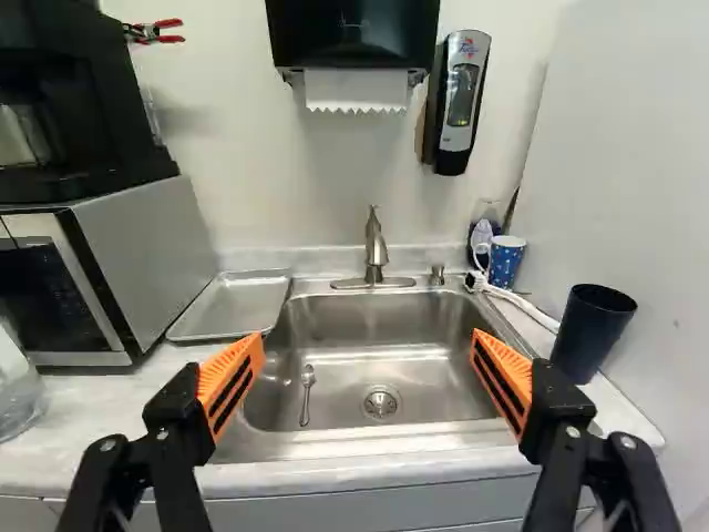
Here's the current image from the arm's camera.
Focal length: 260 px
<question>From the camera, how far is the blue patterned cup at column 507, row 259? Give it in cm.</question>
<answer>72.3 centimetres.</answer>
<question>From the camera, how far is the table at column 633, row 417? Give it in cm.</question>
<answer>42.1 centimetres.</answer>
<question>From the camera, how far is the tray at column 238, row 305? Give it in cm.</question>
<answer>70.9 centimetres.</answer>
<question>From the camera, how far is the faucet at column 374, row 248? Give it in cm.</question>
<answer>55.7 centimetres.</answer>
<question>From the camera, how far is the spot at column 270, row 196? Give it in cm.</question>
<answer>78.0 centimetres.</answer>
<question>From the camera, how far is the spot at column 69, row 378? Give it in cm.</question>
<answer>49.9 centimetres.</answer>
